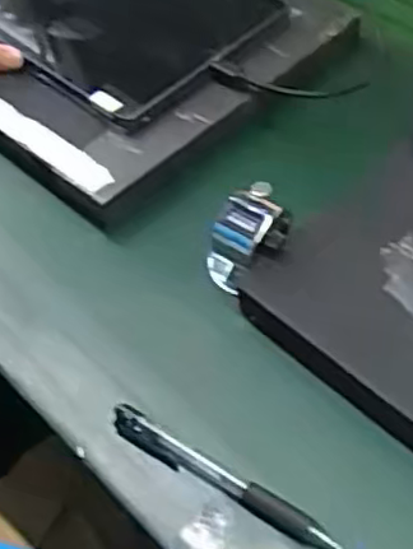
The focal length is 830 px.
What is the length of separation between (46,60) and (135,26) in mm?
71

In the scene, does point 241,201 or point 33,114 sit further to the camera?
point 33,114

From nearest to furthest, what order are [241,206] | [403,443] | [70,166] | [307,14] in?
1. [403,443]
2. [241,206]
3. [70,166]
4. [307,14]

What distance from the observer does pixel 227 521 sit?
41.3 cm

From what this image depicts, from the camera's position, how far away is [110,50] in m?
0.583

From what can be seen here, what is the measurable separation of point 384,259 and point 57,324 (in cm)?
19.3

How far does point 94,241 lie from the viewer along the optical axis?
20.72 inches

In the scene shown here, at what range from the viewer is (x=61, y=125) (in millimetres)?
555

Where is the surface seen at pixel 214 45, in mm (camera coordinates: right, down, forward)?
(6, -161, 571)

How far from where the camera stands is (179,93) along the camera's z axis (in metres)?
0.553

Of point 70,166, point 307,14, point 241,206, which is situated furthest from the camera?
point 307,14

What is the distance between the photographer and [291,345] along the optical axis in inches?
17.76

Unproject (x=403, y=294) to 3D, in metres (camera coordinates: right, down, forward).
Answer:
(0.109, 0.011, 0.457)

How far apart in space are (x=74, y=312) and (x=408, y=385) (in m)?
0.196

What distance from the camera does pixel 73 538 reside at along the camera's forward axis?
25.90 inches

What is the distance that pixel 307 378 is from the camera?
45.7 cm

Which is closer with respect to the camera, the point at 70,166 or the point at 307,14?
the point at 70,166

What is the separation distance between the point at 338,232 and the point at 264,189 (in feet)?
0.175

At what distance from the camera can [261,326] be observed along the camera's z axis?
0.469 m

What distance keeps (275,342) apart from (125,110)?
188mm

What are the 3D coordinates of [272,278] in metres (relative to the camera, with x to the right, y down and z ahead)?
(0.038, 0.002, 0.473)

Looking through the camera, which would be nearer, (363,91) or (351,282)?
(351,282)

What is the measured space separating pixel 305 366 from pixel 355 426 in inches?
1.60
